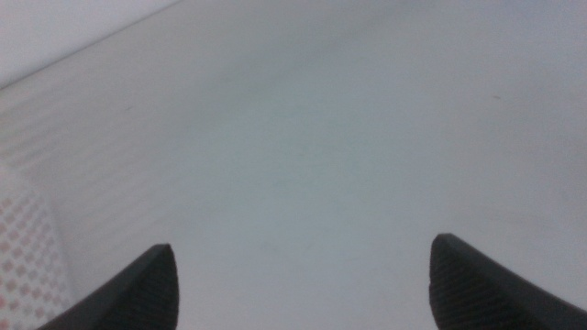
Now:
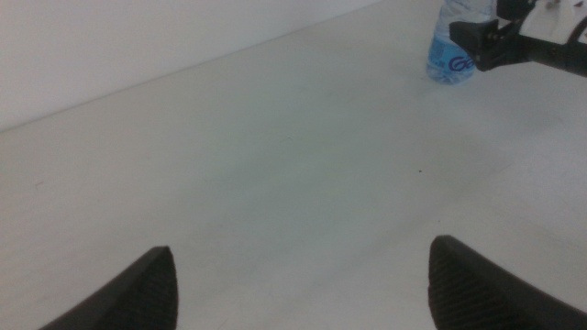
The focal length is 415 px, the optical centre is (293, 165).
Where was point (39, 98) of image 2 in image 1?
[120, 22]
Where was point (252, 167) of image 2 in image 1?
[337, 94]
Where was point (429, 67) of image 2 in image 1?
out of view
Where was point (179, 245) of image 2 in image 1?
[276, 177]
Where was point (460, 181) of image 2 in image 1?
[557, 113]
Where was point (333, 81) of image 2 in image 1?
out of view
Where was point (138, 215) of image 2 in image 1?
[234, 146]
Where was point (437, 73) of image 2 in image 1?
out of view
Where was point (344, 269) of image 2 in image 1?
[434, 207]
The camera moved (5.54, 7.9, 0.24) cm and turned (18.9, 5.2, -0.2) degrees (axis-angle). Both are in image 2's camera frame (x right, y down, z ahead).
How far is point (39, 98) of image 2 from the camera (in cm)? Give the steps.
In image 1: (120, 22)
Lens distortion: small
With the camera's turn undone = (120, 22) rotated by (-18.9, -5.2, 0.2) degrees = (85, 161)
Disparity in y = 161 - 98 = 63 px
Pixels from centre = 161 - 165 = -4 px
Depth = (focal length * move down - pixels from centre * move ahead) / disparity = (415 * 7.9 - (-4) * 0.24) / 63 = (3278.5 - (-0.96)) / 63 = 3279.46 / 63 = 52.1 cm
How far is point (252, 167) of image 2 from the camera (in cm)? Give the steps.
In image 1: (337, 94)
Lens distortion: small
With the camera's turn undone = (337, 94) rotated by (-18.9, -5.2, 0.2) degrees = (299, 232)
Disparity in y = 232 - 167 = 65 px
Pixels from centre = 232 - 165 = 67 px
Depth = (focal length * move down - pixels from centre * move ahead) / disparity = (415 * 7.9 - 67 * 0.24) / 65 = (3278.5 - 16.08) / 65 = 3262.42 / 65 = 50.2 cm
